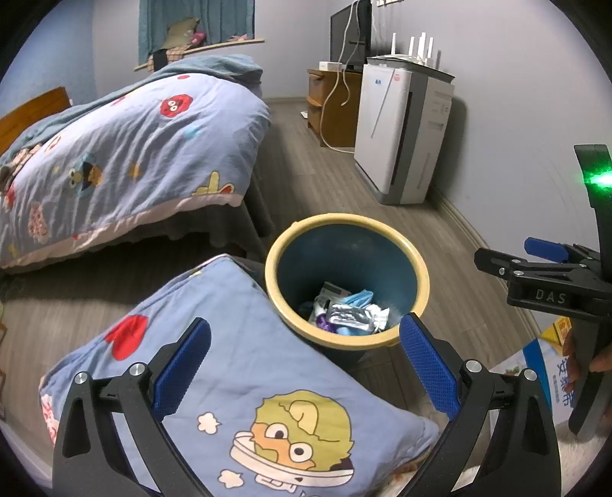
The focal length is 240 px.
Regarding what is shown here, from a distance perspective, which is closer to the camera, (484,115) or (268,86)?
(484,115)

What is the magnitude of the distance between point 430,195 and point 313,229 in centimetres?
80.6

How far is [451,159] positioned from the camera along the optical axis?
31.07 inches

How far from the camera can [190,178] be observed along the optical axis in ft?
1.199

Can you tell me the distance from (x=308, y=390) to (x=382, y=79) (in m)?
0.982

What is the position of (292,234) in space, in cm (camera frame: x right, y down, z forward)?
(-2.3, -3.2, 40.7)

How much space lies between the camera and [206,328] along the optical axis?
0.106 meters

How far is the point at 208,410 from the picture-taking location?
0.228 metres

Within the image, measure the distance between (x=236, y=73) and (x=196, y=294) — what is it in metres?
0.594

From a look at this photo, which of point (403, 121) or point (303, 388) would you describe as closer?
point (303, 388)

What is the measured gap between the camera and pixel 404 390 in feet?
1.461

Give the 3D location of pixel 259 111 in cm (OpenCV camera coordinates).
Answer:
(-9.3, -27.8, 39.9)

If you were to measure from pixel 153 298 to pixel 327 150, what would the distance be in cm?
129.1

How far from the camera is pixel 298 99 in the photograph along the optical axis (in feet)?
8.123

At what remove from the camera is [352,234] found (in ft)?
1.497

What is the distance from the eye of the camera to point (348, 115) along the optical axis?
47.53 inches

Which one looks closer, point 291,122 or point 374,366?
point 374,366

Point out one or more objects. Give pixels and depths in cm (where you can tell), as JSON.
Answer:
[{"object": "bed", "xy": [126, 145], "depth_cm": 37.9}, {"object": "blue-white box", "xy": [543, 367]}, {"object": "round bin", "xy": [346, 222], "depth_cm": 44.1}, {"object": "blue cartoon-print cushion", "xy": [229, 363], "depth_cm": 27.4}, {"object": "white air purifier", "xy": [402, 130], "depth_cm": 70.9}]
